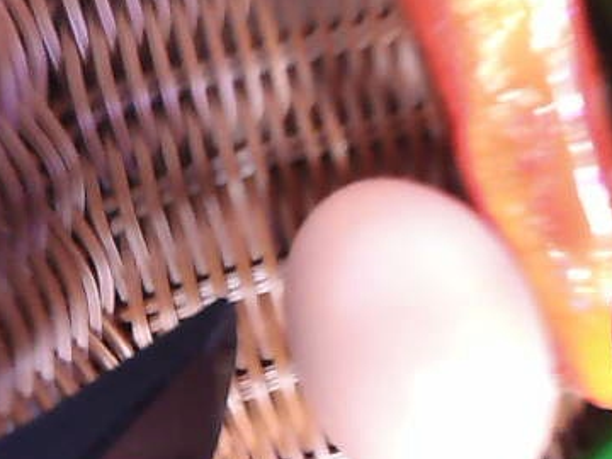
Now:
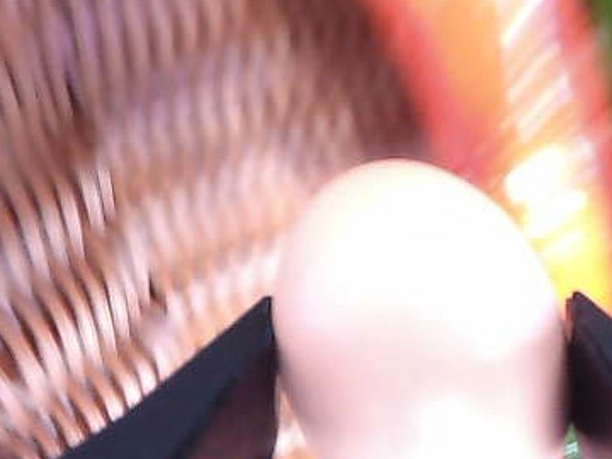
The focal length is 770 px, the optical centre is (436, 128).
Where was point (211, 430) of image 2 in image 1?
on the gripper
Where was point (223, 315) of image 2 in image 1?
hidden
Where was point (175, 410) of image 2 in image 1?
on the gripper
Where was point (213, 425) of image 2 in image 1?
on the gripper
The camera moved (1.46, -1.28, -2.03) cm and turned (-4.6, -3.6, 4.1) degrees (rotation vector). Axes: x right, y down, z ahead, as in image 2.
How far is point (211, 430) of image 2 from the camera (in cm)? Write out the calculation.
Match in image 1: it moves with the camera, so can't triangulate
Depth by eye: about 8.6 cm
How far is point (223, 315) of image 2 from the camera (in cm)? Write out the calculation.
Match in image 1: hidden, so can't triangulate
Depth by eye: about 18.2 cm
